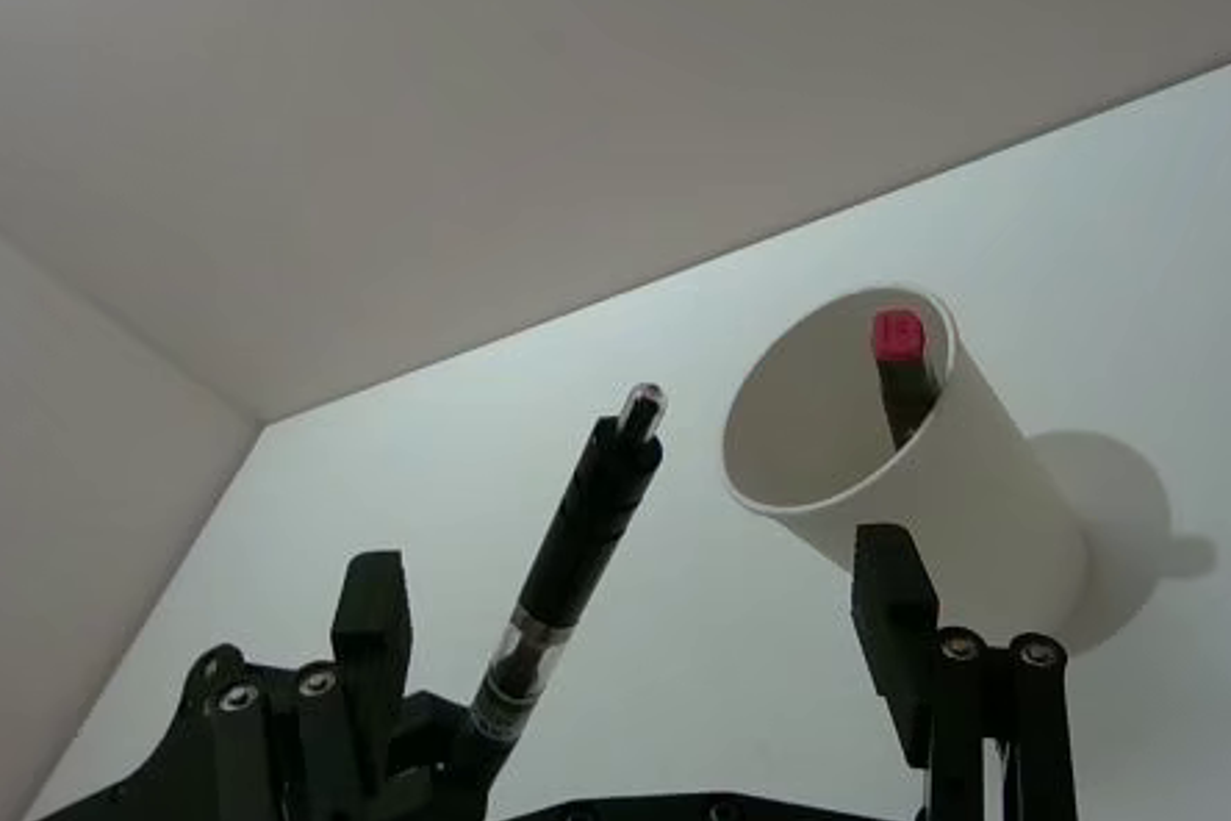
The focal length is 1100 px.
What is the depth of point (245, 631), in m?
0.770
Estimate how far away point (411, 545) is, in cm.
69.5
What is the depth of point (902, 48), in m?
0.539
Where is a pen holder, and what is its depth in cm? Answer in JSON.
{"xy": [810, 459], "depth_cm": 38.5}
